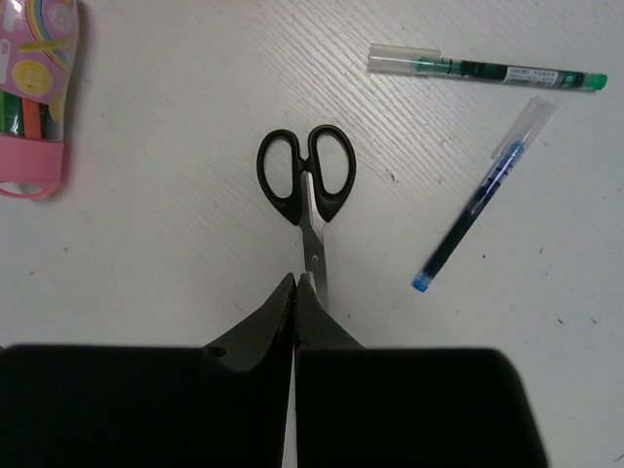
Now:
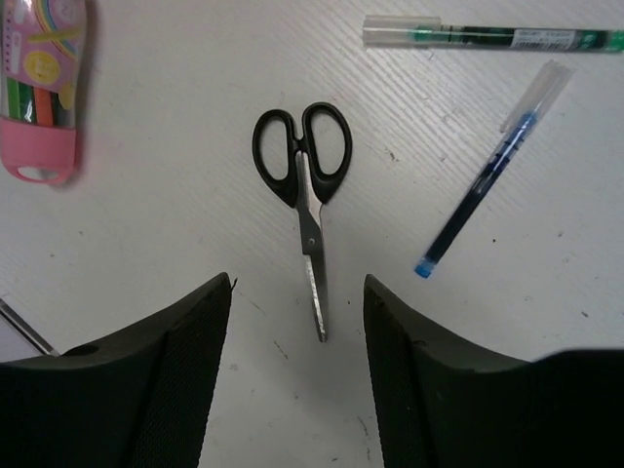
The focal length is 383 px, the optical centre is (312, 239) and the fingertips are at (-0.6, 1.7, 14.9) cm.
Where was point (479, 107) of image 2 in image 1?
[472, 135]
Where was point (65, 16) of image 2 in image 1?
[59, 24]
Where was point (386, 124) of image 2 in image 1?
[387, 147]
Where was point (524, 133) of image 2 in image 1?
[513, 161]
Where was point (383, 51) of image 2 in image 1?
[386, 77]
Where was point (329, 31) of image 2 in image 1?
[334, 56]
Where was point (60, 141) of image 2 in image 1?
[47, 155]
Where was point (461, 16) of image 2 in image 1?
[458, 49]
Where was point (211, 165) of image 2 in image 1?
[211, 181]
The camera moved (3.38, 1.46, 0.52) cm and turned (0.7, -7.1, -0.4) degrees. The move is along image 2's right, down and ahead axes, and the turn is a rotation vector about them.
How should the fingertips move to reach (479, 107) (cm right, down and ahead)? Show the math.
Same point in image 1: (472, 135)
Lens distortion: small
Corrected for the turn = (472, 135) rotated by (-0.7, 7.1, 0.4) degrees = (531, 135)
Shift in x = 531 - 479 = 52 px
Pixels from centre = 531 - 312 = 219 px
Depth = (focal length * move right - pixels from centre * move ahead) / shift = (383 * 3.38 - 219 * 0.52) / 52 = (1294.54 - 113.88) / 52 = 1180.66 / 52 = 22.7 cm
Right of the camera = (x - centre x) * depth / focal length = (479 - 312) * 22.7 / 383 = 9.9 cm
Down from the camera = (y - centre y) * depth / focal length = (107 - 239) * 22.7 / 383 = -7.8 cm
Offset = (right, down, depth) - fingertips = (9.9, -7.8, 22.7) - (-0.6, 1.7, 14.9) = (10.5, -9.5, 7.8) cm
Between the fingers? no
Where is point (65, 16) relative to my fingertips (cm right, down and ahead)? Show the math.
Same point in image 1: (59, 24)
Lens distortion: small
Corrected for the turn = (59, 24) rotated by (-0.7, 7.1, 0.4) degrees = (125, 43)
Shift in x = 125 - 65 = 60 px
Pixels from centre = 125 - 312 = -187 px
Depth = (focal length * move right - pixels from centre * move ahead) / shift = (383 * 3.38 - (-187) * 0.52) / 60 = (1294.54 - (-97.24)) / 60 = 1391.78 / 60 = 23.2 cm
Right of the camera ~ -15.1 cm
Down from the camera ~ -13.7 cm
Offset = (right, down, depth) - fingertips = (-15.1, -13.7, 23.2) - (-0.6, 1.7, 14.9) = (-14.5, -15.4, 8.3) cm
Between the fingers? no
